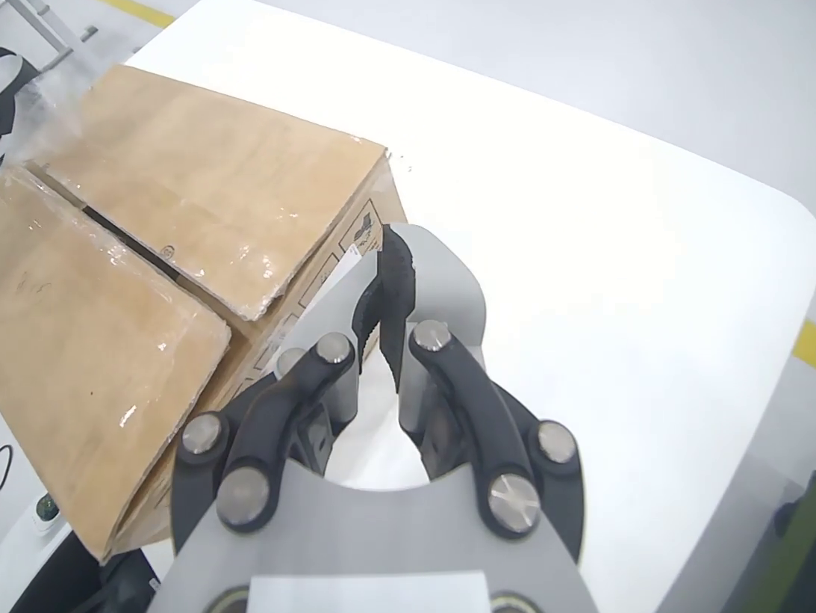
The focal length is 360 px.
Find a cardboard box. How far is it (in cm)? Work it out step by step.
Position in the image: (129, 276)
Opposite edges: (18, 440), (266, 109)
Size in the image = sqrt((266 - 18)^2 + (440 - 109)^2) = 414 px
Actual size ≈ 23.8 cm
Distance from the camera = focal length * actual size / size in the image = 360 * 23.8 / 414 = 20.7 cm
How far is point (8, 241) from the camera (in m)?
0.250
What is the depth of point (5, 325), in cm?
21.7
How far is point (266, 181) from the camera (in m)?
0.211
